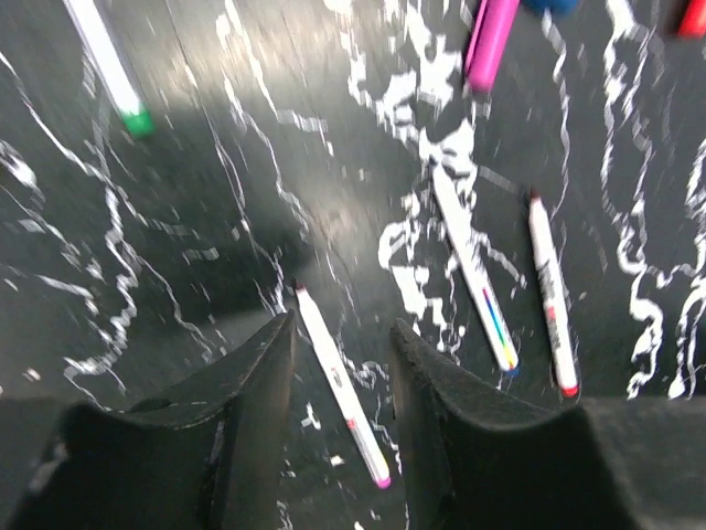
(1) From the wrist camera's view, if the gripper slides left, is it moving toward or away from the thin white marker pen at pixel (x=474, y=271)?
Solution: away from
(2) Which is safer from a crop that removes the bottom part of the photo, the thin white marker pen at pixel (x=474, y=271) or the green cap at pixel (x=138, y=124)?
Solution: the green cap
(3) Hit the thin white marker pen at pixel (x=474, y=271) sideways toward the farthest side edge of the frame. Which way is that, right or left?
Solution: left
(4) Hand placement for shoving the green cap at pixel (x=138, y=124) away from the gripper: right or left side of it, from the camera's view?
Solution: right
